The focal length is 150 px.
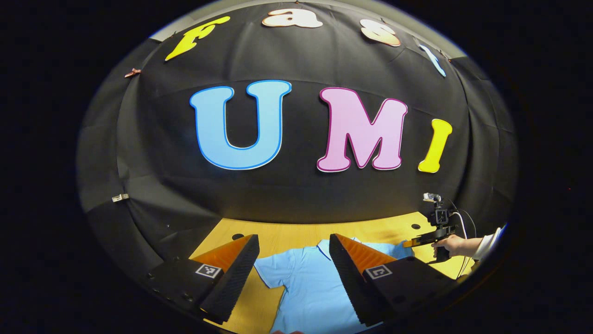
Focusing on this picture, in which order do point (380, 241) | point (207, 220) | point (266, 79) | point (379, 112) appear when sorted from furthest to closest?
1. point (207, 220)
2. point (380, 241)
3. point (379, 112)
4. point (266, 79)

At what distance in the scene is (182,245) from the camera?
442mm

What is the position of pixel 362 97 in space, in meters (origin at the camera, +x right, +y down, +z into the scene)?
(0.205, -0.258, 0.376)

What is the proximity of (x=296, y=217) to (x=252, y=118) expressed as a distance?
46.0 cm

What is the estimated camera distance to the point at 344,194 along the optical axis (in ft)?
1.74

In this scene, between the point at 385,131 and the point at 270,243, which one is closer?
the point at 385,131

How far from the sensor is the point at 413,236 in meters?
0.44

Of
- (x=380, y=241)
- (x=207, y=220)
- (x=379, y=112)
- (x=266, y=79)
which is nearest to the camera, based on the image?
(x=266, y=79)

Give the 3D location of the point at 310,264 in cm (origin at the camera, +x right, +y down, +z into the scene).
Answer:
(4.6, 35.3, 39.7)

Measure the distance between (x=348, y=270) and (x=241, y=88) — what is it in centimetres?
49.0

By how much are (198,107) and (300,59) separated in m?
0.36

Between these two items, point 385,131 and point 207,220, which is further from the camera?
point 207,220

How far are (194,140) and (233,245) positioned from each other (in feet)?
1.48

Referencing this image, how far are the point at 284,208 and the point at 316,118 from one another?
0.39 m

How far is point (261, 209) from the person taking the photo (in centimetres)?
56.5

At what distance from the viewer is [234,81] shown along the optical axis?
340mm

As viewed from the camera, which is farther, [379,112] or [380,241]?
[380,241]

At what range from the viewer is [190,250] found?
17.31 inches

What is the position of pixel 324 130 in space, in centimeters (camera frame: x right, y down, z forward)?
(8.5, -13.4, 41.6)

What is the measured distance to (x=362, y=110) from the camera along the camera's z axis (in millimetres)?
391

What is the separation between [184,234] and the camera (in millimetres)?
498

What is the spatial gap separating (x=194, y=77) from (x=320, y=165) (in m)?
0.57

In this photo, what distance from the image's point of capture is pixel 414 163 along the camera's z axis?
0.47 meters
